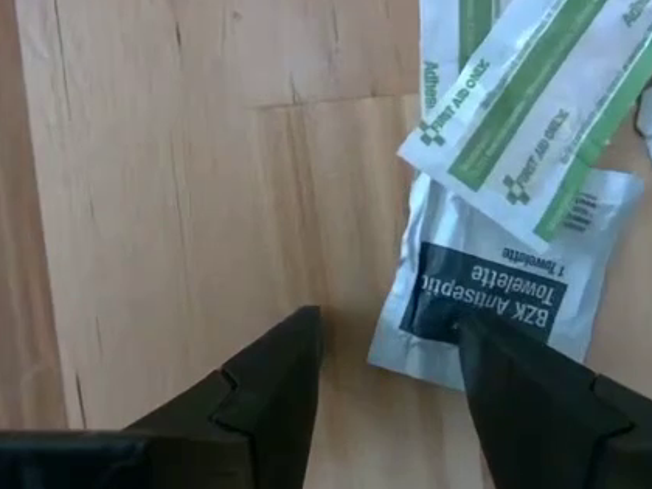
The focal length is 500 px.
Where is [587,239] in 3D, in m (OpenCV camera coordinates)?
(0.055, -0.001, 0.102)

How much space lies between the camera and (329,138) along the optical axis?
10.0 centimetres

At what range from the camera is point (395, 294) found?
0.100 metres

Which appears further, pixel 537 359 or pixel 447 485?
pixel 447 485

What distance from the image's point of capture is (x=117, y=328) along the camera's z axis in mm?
99

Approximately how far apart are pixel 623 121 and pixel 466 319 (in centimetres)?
5.3

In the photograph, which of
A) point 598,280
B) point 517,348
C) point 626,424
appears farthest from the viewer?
point 598,280

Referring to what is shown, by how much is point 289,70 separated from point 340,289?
0.044 meters

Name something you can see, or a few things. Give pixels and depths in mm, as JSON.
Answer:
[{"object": "dark-labelled towelette packet", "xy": [500, 280], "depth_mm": 100}]

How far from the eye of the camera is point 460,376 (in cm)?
10.2

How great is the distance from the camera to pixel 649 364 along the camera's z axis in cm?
10.4

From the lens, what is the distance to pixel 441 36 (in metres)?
0.100

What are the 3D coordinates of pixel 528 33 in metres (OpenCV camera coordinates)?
(0.041, -0.043, 0.100)

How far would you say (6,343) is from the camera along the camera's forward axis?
98mm

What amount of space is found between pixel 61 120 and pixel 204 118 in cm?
2.7

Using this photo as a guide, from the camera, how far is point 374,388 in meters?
0.102

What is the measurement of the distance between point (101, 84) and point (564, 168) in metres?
0.092

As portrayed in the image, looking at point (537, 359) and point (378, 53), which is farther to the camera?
point (378, 53)
